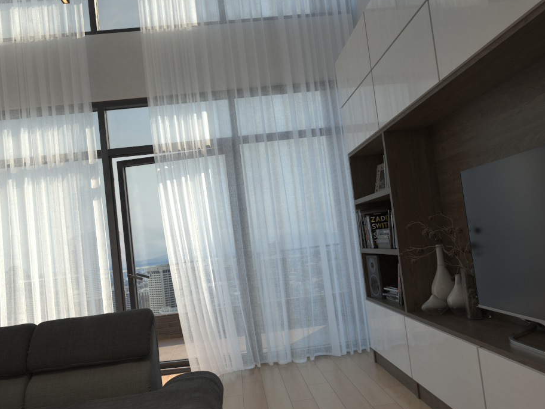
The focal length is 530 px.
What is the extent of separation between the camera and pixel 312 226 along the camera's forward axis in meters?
4.72

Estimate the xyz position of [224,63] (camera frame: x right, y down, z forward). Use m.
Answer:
(-0.43, -1.27, 4.79)

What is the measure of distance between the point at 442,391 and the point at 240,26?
3.41 m

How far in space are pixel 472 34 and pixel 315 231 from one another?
281 cm

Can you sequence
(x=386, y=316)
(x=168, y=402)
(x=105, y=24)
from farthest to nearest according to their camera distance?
(x=105, y=24), (x=386, y=316), (x=168, y=402)

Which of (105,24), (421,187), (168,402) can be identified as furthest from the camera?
(105,24)

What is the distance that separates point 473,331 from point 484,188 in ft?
2.25

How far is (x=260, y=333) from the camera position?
4.66 m

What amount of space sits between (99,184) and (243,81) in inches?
60.4

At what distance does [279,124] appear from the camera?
4.82 meters

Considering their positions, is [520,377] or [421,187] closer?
[520,377]

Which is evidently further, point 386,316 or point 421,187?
point 386,316

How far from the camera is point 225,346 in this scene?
171 inches

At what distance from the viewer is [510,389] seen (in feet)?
6.74

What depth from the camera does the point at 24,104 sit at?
4.54m

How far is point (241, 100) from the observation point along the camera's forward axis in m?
4.77

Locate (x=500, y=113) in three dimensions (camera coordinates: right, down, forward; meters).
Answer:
(1.09, -0.43, 2.53)

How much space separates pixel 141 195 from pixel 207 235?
0.92 m

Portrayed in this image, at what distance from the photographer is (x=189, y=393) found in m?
2.48

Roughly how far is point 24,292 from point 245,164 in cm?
214

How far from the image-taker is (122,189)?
4.98 meters

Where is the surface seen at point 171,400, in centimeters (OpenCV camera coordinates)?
(-45, 88, 239)
